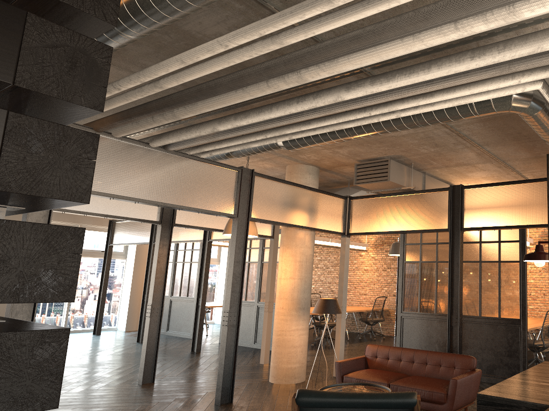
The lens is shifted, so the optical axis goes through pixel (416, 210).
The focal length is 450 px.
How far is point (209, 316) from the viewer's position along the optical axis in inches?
548

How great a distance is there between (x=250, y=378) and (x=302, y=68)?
5181 millimetres

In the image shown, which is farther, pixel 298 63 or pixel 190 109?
pixel 190 109

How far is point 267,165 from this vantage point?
672 centimetres

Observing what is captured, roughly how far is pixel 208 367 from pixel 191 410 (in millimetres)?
2483

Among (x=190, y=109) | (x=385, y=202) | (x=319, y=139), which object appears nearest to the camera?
(x=190, y=109)

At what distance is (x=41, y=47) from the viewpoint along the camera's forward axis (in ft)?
5.50

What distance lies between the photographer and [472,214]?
594 cm

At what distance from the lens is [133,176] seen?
14.3ft

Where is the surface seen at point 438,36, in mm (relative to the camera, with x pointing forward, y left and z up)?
(2384, -116, 931)

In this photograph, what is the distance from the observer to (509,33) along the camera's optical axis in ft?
9.96

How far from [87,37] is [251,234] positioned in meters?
4.13

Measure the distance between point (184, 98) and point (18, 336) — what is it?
2198 mm

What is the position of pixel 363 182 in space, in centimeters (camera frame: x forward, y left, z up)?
(642, 76, 39)

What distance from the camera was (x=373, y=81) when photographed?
302cm

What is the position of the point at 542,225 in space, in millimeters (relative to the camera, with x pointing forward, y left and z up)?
(5388, -1533, -189)

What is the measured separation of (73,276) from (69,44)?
2.99 feet

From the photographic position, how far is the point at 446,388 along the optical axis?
455cm

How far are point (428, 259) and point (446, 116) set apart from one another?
4.03 metres

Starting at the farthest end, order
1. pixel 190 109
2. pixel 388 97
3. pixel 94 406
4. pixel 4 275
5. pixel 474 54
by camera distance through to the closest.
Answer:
pixel 94 406 > pixel 190 109 > pixel 388 97 > pixel 474 54 > pixel 4 275

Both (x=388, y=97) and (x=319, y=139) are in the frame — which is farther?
(x=319, y=139)

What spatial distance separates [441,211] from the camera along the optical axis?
244 inches
